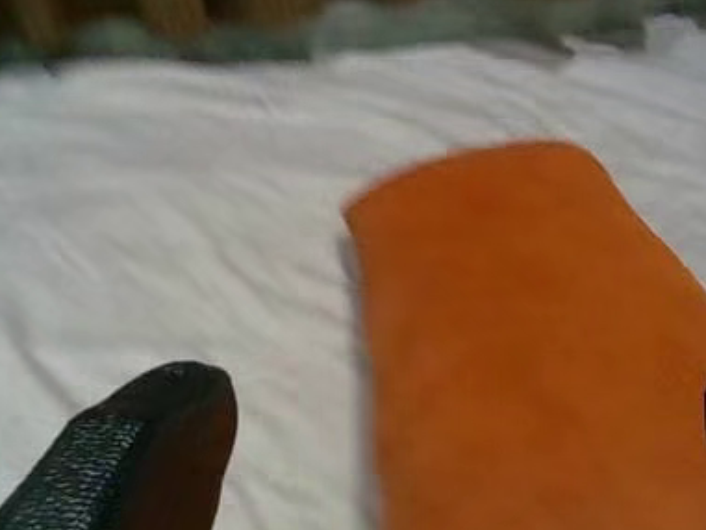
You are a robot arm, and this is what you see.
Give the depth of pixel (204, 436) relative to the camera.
3.6in
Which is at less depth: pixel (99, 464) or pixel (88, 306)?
pixel (99, 464)
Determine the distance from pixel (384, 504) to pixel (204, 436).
11.3in
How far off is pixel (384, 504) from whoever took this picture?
14.1in
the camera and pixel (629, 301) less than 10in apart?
nope
